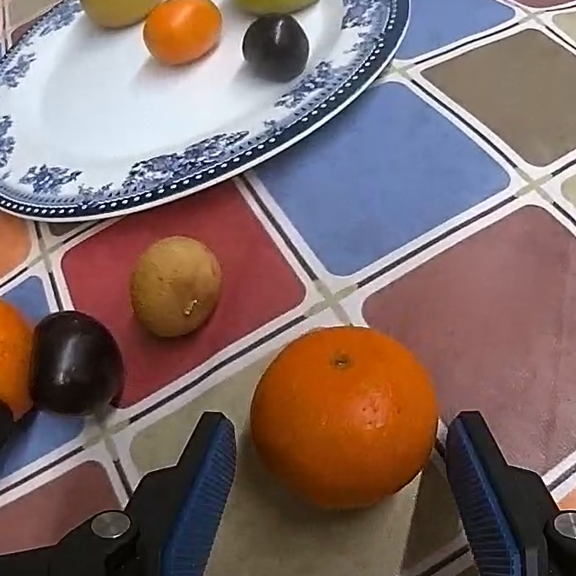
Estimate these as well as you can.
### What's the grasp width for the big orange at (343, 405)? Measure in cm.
around 3.8 cm

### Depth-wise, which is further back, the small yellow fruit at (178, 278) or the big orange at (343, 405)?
the small yellow fruit

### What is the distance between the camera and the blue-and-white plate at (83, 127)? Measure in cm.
around 20.0 cm

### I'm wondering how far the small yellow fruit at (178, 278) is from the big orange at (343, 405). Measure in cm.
around 6.0 cm

